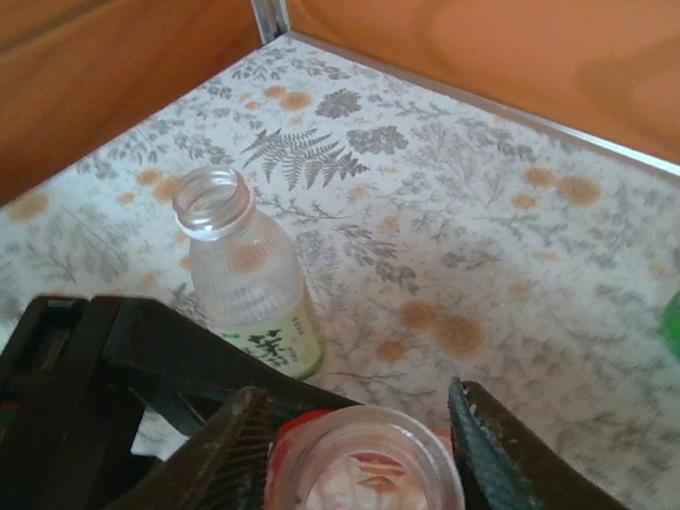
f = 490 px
(1) Is the spot at pixel (99, 55) farther from the camera than the spot at pixel (345, 209), or is it the other way around?
A. the spot at pixel (99, 55)
B. the spot at pixel (345, 209)
Solution: A
(2) Is the spot at pixel (673, 365) farther from the camera than the spot at pixel (193, 59), or is it the other way around?
A. the spot at pixel (193, 59)
B. the spot at pixel (673, 365)
Solution: A
(3) Is the spot at pixel (526, 421) farther from the camera than the spot at pixel (180, 258), or is it the other way around?
A. the spot at pixel (526, 421)
B. the spot at pixel (180, 258)
Solution: B
(4) i need the depth for the spot at pixel (88, 234)
A. 16.0 cm
B. 52.7 cm
C. 29.0 cm
Solution: B
